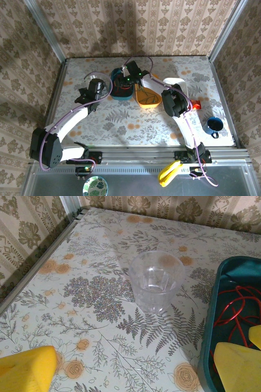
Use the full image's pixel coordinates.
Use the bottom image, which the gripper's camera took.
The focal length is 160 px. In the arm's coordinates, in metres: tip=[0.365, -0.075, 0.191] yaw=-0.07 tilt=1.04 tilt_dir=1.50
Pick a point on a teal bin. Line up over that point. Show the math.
Teal bin: at (210, 331)
Going straight down, the gripper lands at: (134, 381)
Gap right in the image ≈ 0.100 m
Gap up in the image ≈ 0.051 m
Image right, in the arm's axes = (cos(yaw), sin(yaw)) = (cos(-0.07), sin(-0.07)) = (0.998, -0.070)
Image up, in the arm's axes = (-sin(yaw), cos(yaw)) = (0.070, 0.998)
Move = gap right × image right + gap up × image up = 0.100 × (0.998, -0.070) + 0.051 × (0.070, 0.998) = (0.103, 0.044) m
Goal = tip + move = (0.365, -0.075) + (0.103, 0.044) = (0.468, -0.031) m
Length of the move = √(0.103² + 0.044²) = 0.112 m
Lined up before moving (within 0.02 m)? 0.112 ≥ 0.02, so no
